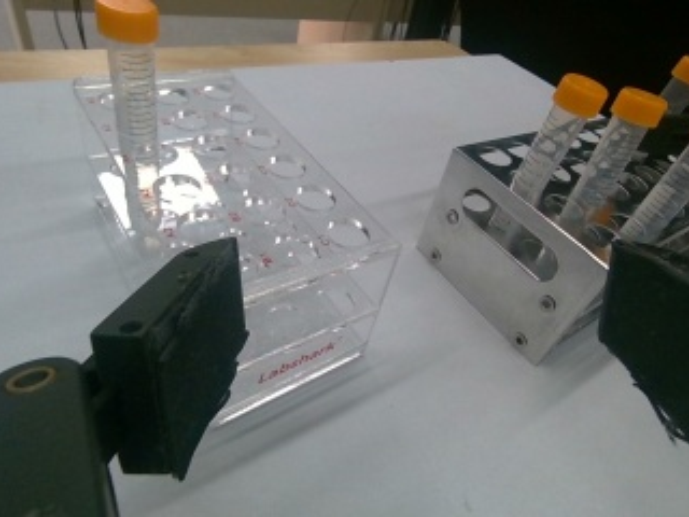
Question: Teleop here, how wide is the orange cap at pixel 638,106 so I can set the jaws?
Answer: approx. 2.0 cm

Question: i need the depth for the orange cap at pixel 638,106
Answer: approx. 20.5 cm

